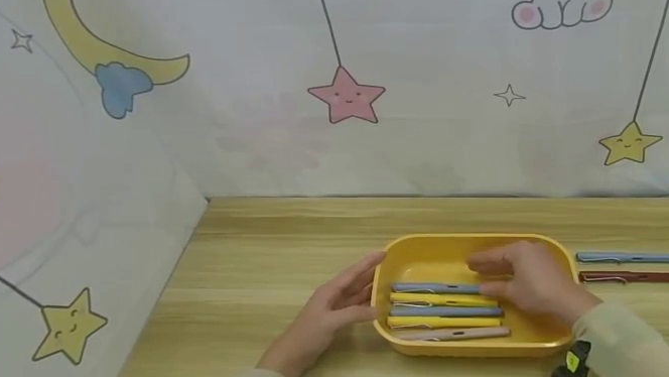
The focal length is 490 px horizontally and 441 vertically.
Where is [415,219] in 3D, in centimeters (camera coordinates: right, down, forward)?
(12.3, 5.2, 74.1)

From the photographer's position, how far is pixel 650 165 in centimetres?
66.2

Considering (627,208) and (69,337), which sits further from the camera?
(627,208)

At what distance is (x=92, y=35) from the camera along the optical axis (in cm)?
64.7

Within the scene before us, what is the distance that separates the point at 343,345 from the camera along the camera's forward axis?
2.075 feet

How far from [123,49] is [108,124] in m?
0.108

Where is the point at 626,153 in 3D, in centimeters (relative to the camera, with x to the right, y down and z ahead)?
(42.4, -5.5, 65.4)

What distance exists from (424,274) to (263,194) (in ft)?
1.041

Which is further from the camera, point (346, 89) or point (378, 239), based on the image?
point (378, 239)

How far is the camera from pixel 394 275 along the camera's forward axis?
25.96 inches

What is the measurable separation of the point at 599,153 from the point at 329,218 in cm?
42.2

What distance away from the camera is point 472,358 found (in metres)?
0.573

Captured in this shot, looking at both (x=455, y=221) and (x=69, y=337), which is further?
(x=455, y=221)

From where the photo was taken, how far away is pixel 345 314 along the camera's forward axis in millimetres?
561

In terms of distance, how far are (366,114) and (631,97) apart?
0.359 metres

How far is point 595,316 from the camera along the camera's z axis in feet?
1.509

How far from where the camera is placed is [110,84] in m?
0.662

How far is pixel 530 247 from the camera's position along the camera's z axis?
0.539 metres

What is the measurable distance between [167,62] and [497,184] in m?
0.497

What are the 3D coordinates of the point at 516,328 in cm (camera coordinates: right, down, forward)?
(21.9, 18.7, 57.6)

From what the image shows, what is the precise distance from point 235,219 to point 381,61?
372 mm
